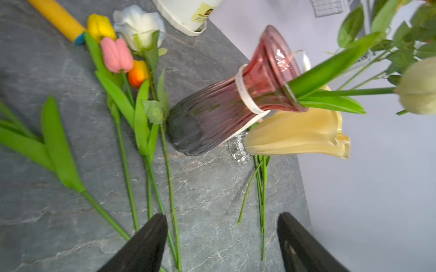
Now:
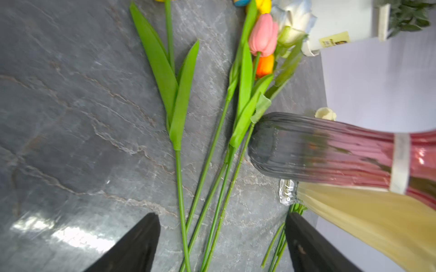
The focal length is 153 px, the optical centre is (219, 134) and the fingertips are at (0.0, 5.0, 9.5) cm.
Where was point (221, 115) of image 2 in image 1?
[119, 138]
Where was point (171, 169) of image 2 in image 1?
[90, 208]
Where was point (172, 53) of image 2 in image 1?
[21, 124]
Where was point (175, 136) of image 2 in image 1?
[71, 183]
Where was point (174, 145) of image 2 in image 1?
[77, 189]
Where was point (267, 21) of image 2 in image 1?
[107, 43]
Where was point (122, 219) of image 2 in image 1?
[61, 271]
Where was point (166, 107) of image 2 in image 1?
[47, 166]
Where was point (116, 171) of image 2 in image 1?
[28, 242]
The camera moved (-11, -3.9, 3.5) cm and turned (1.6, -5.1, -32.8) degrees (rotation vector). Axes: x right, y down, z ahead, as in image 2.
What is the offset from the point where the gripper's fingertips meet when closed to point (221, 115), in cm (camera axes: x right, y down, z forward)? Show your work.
Match in image 1: (119, 138)
Lens distortion: small
Without the rotation = (119, 138) rotated by (-1.6, 5.1, 32.8) degrees = (149, 93)
Shift in x = 149 - 221 = -72 px
Pixels from centre = 149 - 219 = -70 px
Depth = (focal length · move right - pixels from centre · move ahead) / shift = (153 · (-11) - (-70) · 3.5) / (-72) = (-1683 - (-245)) / (-72) = -1438 / (-72) = 20.0 cm
Right of the camera ≈ 0.3 cm
Down from the camera ≈ -2.2 cm
From the fingertips = (right, down, depth) - fingertips = (0.3, -2.2, 20.0) - (0.0, 5.0, 9.5) = (0.3, -7.2, 10.5) cm
Would the fingertips close on that exact spot? no
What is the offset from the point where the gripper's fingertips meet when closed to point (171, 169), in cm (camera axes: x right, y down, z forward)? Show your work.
Match in image 1: (90, 208)
Lens distortion: small
Without the rotation = (90, 208) rotated by (-1.6, 5.1, 32.8) degrees = (92, 134)
Shift in x = 92 - 171 = -79 px
Pixels from centre = 92 - 219 = -127 px
Depth = (focal length · move right - pixels from centre · move ahead) / shift = (153 · (-11) - (-127) · 3.5) / (-79) = (-1683 - (-444.5)) / (-79) = -1238.5 / (-79) = 15.7 cm
Right of the camera ≈ -5.0 cm
Down from the camera ≈ 3.4 cm
From the fingertips = (right, down, depth) - fingertips = (-5.0, 3.4, 15.7) - (0.0, 5.0, 9.5) = (-5.0, -1.6, 6.2) cm
Would the fingertips close on that exact spot? no
